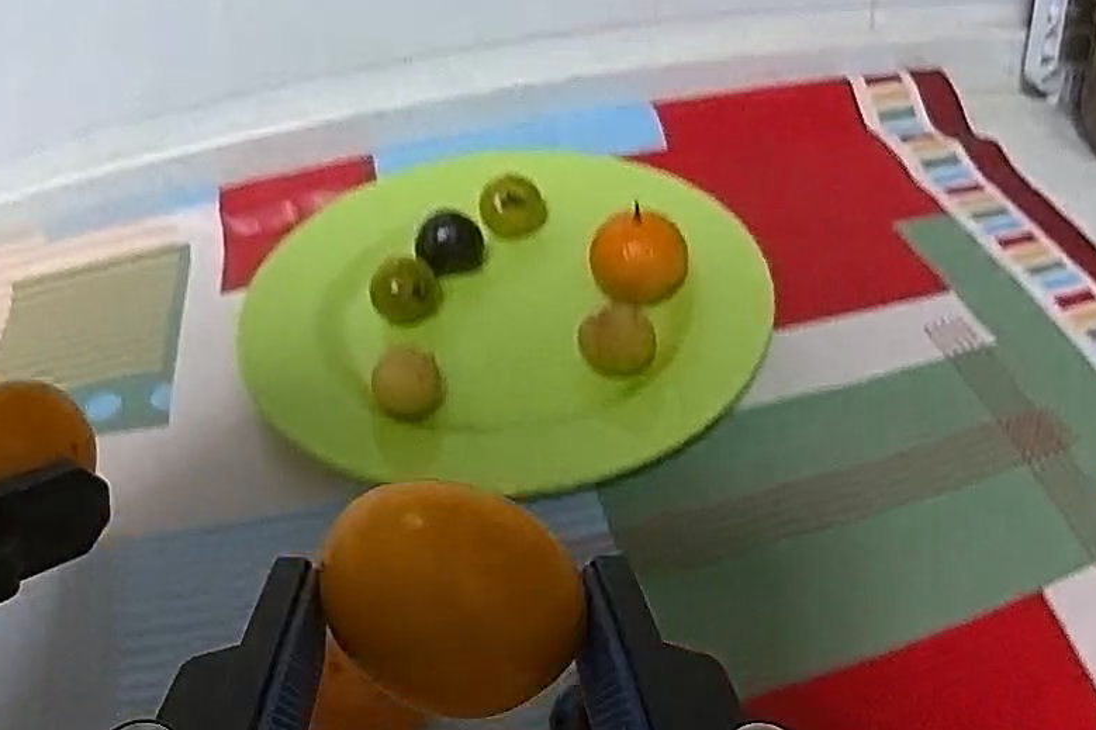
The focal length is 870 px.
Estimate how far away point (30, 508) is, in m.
0.129
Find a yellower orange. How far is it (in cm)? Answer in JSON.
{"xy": [455, 598], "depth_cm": 10.6}
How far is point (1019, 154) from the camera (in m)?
0.426
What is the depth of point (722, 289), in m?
0.341
